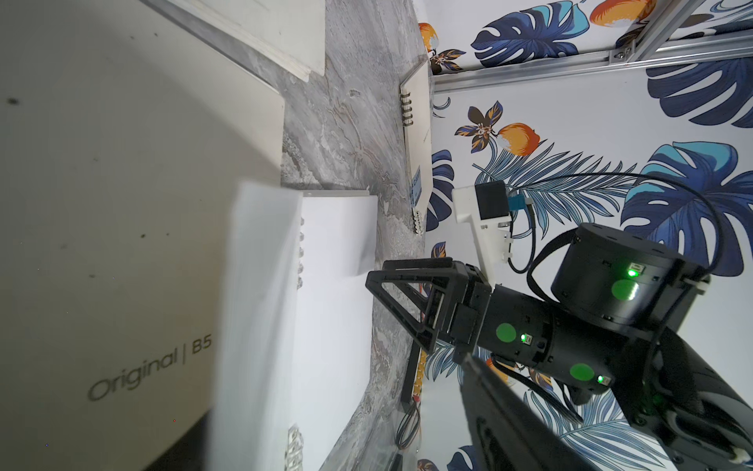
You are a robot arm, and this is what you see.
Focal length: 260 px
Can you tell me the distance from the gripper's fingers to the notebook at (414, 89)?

Roughly 41.7 centimetres.

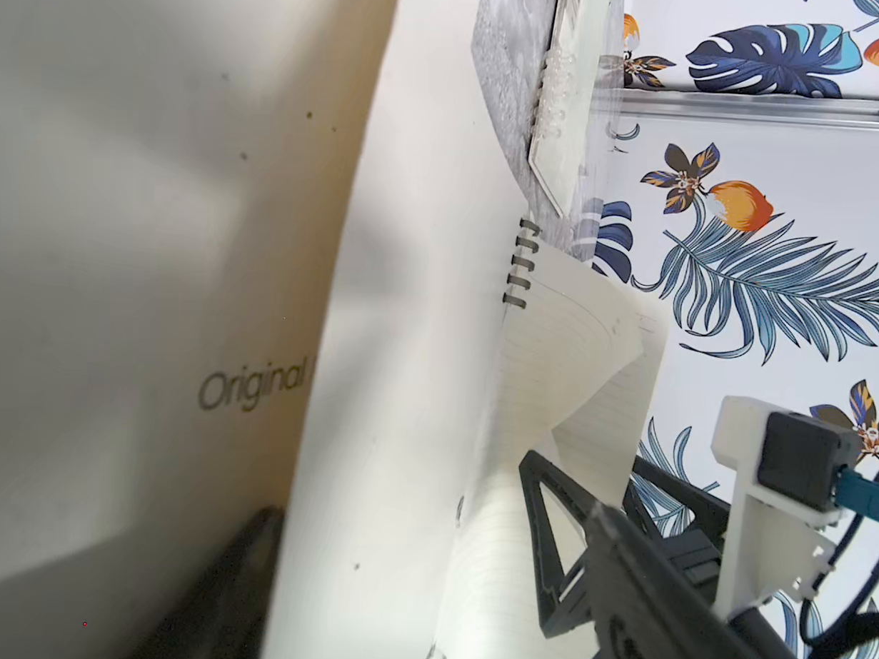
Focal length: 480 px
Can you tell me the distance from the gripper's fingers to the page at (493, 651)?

Roughly 21.0 centimetres.

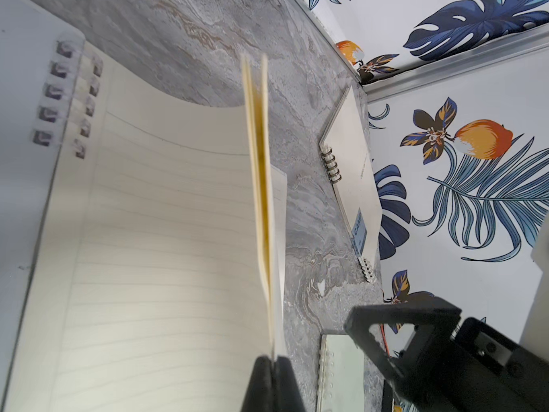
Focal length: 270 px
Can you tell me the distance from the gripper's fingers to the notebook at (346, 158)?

Roughly 35.5 centimetres.

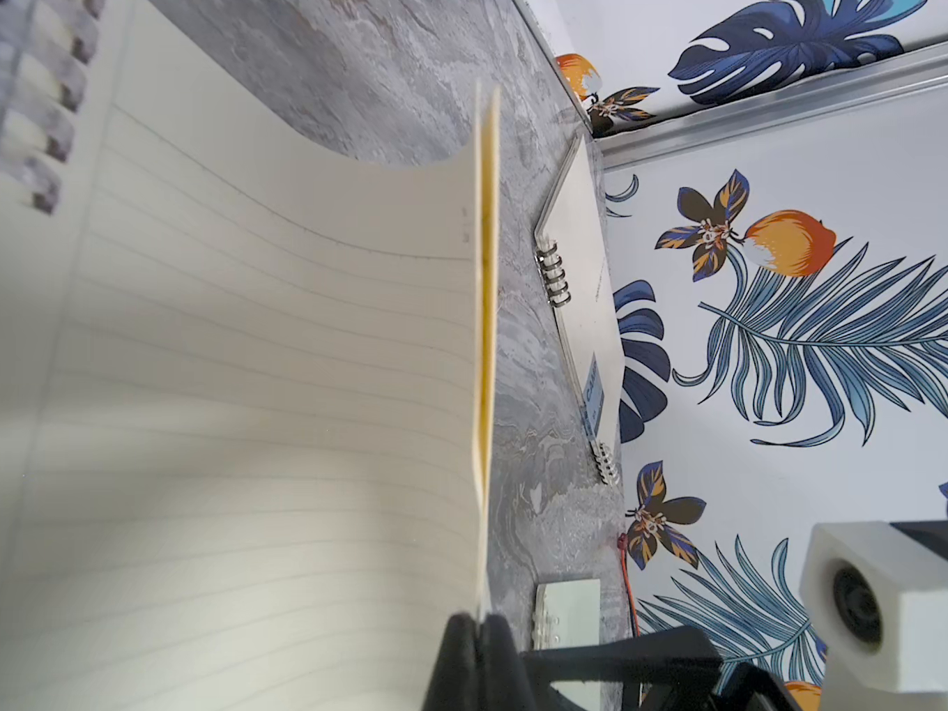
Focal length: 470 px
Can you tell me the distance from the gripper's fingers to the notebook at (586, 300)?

Roughly 36.1 centimetres.

